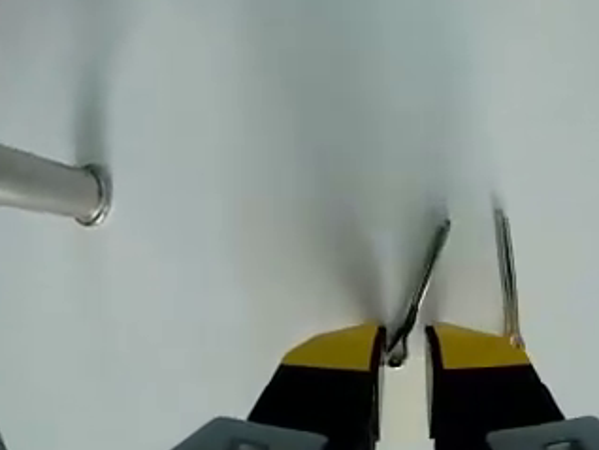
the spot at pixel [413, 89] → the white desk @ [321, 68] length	35 mm
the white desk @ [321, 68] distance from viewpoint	137 mm
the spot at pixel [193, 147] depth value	147 mm
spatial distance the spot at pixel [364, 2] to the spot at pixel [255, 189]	82 mm
